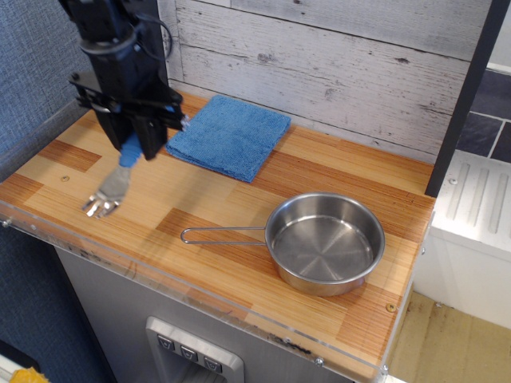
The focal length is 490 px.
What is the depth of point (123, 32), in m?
0.343
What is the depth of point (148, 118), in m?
0.381
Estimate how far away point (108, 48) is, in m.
0.340
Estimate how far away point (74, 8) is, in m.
0.323
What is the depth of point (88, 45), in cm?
34.4
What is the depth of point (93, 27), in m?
0.333
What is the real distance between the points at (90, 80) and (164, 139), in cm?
7.7
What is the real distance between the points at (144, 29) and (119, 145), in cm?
10.6
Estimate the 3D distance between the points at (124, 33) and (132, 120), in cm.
9.9
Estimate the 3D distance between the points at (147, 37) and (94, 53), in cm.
4.9
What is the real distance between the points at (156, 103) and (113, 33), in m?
0.059
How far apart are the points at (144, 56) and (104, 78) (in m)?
0.035
